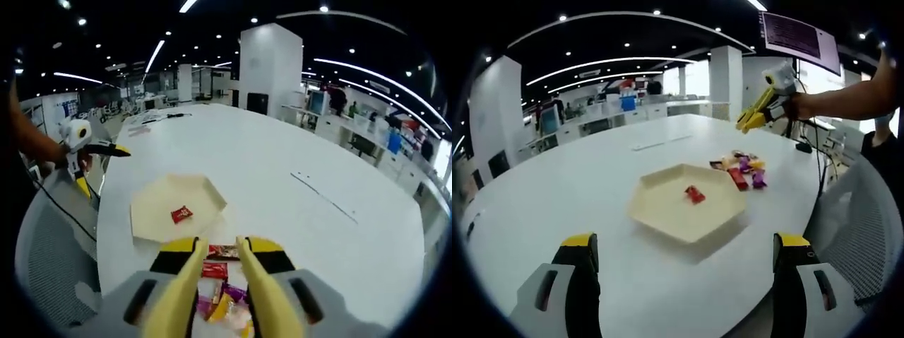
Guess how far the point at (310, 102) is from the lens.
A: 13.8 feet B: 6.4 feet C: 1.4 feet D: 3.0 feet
B: 6.4 feet
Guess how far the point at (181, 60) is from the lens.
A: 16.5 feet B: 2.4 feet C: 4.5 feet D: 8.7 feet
A: 16.5 feet
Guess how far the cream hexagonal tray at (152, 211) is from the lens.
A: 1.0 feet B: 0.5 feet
A: 1.0 feet
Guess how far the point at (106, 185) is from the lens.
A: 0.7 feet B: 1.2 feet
B: 1.2 feet
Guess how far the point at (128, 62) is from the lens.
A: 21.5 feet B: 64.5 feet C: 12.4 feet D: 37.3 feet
C: 12.4 feet
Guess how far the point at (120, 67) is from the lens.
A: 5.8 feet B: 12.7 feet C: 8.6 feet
B: 12.7 feet
